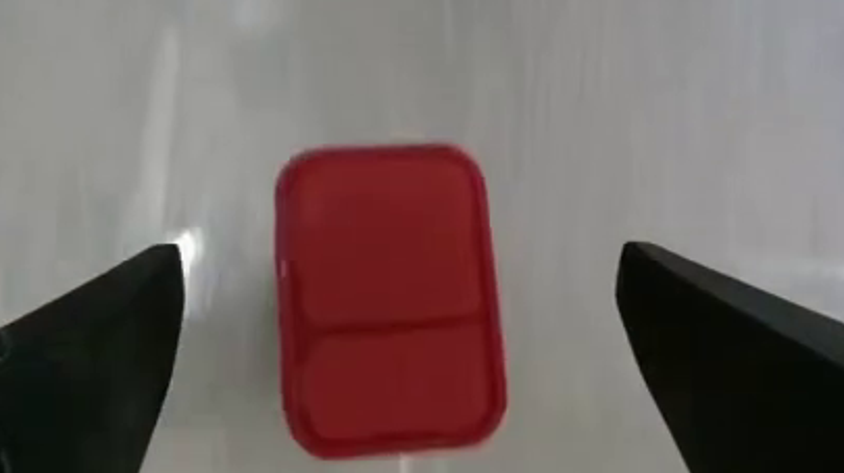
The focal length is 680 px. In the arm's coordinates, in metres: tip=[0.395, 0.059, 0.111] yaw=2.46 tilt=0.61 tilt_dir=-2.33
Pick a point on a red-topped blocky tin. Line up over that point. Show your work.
Red-topped blocky tin: pixel (388, 296)
Going straight down, the gripper lands at: (394, 295)
Error right in the image: about -0.001 m
Error up in the image: about 0.000 m
Image right, in the arm's axes = (cos(yaw), sin(yaw)) = (cos(2.46), sin(2.46)) = (-0.777, 0.630)
Image up, in the arm's axes = (-sin(yaw), cos(yaw)) = (-0.630, -0.777)
Move = error right * image right + error up * image up = -0.001 * (-0.777, 0.630) + 0.000 * (-0.630, -0.777) = (0.001, -0.001) m
Goal = tip + move = (0.395, 0.059) + (0.001, -0.001) = (0.396, 0.058) m
Length of the move = sqrt(0.001^2 + (-0.001)^2) = 0.001 m
Lined up to begin with (within 0.02 m)? 0.001 < 0.02, so yes
